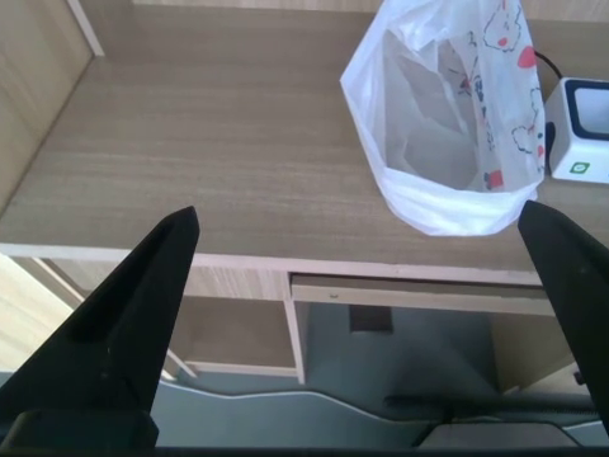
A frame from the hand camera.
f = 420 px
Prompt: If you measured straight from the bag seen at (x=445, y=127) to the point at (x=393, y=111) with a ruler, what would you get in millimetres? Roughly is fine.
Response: 70

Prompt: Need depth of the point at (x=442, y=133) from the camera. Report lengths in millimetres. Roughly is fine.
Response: 516

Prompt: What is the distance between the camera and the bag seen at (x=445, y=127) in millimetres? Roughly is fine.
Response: 522

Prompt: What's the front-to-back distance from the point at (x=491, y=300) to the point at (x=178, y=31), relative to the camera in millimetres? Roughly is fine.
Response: 141

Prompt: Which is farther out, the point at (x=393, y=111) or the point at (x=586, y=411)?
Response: point at (x=586, y=411)

